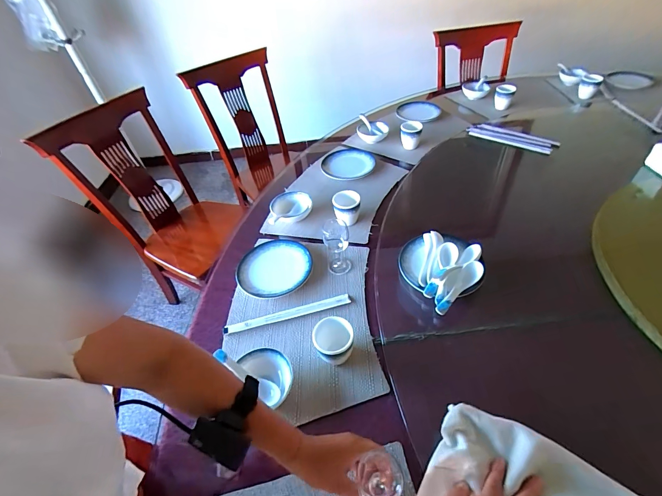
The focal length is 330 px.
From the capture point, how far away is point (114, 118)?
1312 millimetres

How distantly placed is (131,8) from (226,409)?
7.297ft

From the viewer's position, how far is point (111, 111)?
131.4 centimetres

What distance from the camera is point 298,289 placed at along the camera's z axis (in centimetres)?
75.2

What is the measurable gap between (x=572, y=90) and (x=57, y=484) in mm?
1941

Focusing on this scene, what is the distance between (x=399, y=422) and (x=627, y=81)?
1769mm

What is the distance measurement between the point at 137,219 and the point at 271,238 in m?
1.775

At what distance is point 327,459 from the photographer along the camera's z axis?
0.436 meters

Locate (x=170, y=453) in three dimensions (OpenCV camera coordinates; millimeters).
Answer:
(-353, 454, 759)

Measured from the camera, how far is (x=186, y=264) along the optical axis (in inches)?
51.65

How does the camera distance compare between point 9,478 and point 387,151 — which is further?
point 387,151

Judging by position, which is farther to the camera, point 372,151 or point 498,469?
point 372,151

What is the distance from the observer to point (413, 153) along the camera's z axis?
3.736 feet

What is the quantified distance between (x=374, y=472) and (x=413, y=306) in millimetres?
338

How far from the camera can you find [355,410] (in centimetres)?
57.5

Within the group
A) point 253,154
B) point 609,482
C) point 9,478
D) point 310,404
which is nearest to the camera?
point 9,478

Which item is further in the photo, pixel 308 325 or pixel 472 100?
pixel 472 100

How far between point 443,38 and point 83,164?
1762 mm

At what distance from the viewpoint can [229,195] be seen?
7.923ft

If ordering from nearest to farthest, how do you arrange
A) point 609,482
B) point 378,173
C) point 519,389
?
point 609,482 < point 519,389 < point 378,173

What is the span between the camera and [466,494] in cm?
43.6

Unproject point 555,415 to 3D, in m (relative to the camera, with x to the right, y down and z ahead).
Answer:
(0.516, 0.383, 0.737)

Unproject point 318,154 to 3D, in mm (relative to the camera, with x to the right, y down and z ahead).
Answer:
(-44, -353, 1215)
